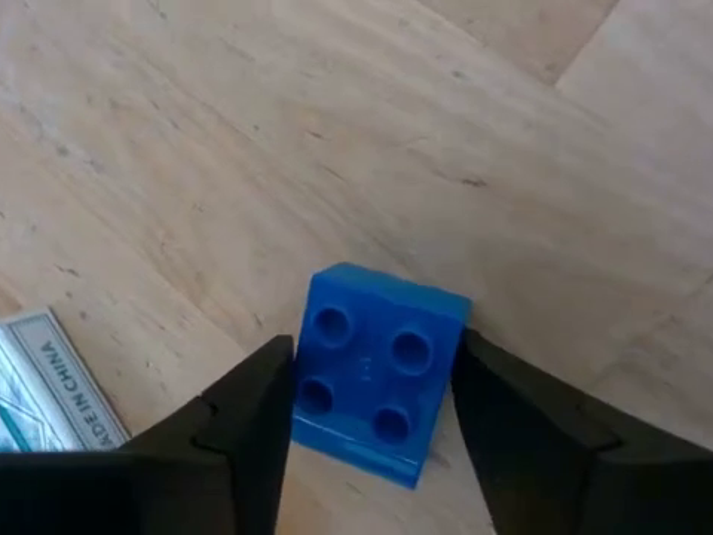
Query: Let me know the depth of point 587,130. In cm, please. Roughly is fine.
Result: It's roughly 9 centimetres from the lens.
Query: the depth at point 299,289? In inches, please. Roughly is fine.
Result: Estimated at 4 inches.
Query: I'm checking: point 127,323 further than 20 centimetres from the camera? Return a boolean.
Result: False
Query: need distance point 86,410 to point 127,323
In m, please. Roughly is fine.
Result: About 0.03 metres.
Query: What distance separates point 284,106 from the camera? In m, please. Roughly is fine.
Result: 0.10 metres from the camera.
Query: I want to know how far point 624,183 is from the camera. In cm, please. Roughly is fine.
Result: The camera is 9 centimetres from point 624,183.
